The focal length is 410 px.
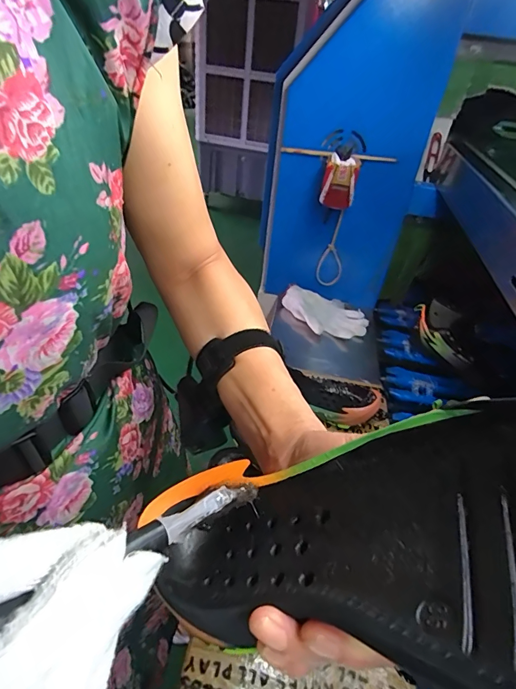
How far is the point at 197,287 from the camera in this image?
0.361 meters

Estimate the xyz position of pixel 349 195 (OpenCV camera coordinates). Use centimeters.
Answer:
(17.6, -28.8, 79.2)

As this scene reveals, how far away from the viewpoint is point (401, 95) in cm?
75.0

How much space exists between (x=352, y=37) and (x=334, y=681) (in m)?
0.949

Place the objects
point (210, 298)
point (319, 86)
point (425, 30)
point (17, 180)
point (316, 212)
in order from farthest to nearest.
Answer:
1. point (316, 212)
2. point (319, 86)
3. point (425, 30)
4. point (210, 298)
5. point (17, 180)

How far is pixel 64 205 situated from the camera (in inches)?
7.37

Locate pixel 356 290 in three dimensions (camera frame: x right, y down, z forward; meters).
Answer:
(0.239, -0.131, 0.989)

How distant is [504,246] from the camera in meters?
0.493

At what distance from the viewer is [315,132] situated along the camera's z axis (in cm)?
81.0

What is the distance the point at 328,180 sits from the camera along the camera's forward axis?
78.3 cm

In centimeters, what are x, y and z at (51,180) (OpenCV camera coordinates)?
(-9.0, -7.1, 17.8)

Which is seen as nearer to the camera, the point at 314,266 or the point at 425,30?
the point at 425,30

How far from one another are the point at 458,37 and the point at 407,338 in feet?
1.848

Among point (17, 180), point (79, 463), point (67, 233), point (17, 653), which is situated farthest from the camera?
point (79, 463)

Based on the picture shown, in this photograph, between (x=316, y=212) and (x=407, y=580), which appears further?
(x=316, y=212)

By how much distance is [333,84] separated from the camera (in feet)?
2.531

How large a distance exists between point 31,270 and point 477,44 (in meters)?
0.864

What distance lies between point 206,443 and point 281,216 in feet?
2.289

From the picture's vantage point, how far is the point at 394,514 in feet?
0.561

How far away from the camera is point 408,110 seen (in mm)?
755

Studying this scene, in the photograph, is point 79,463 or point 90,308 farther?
point 79,463

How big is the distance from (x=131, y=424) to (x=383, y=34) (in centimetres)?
78.4

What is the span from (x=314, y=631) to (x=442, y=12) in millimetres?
899
